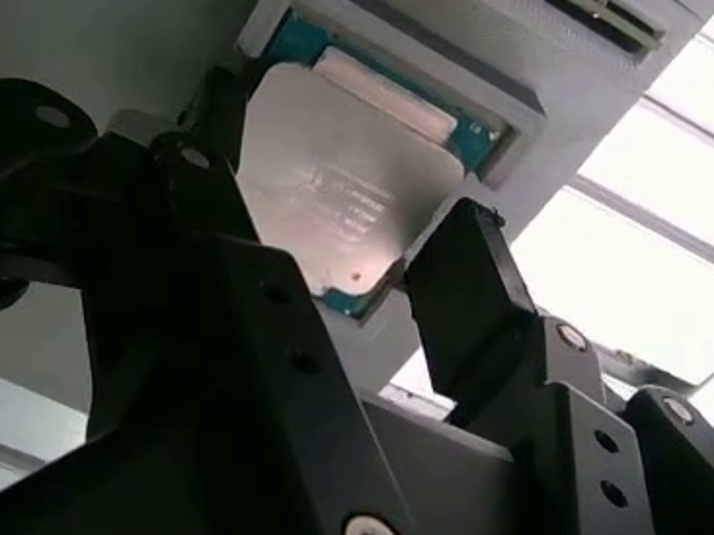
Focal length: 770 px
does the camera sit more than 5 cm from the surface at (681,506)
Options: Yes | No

Yes

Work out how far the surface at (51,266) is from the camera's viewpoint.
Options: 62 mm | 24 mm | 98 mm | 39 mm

98 mm

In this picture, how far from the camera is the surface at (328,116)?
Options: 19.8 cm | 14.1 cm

14.1 cm

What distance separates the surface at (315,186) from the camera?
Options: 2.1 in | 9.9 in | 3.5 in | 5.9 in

5.9 in

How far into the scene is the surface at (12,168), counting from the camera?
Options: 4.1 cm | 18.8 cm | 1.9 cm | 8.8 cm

8.8 cm

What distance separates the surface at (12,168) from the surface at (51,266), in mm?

16 mm.

